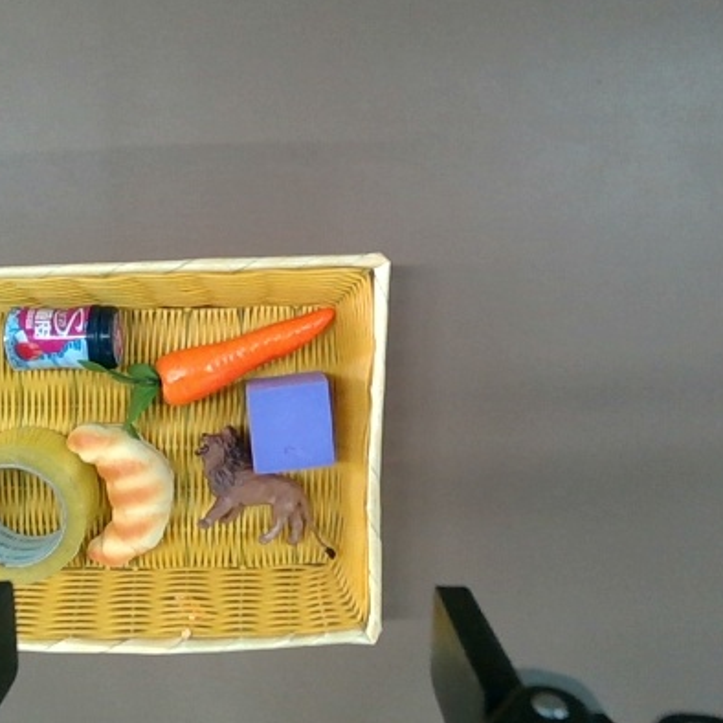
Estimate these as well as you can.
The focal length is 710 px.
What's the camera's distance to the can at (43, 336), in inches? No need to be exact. Maybe 20 inches.
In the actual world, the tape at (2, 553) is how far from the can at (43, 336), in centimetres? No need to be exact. Straight line: 18 centimetres.
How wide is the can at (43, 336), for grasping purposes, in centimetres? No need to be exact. Around 4 centimetres, I'd say.
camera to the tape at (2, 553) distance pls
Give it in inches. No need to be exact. Its depth is about 22 inches.
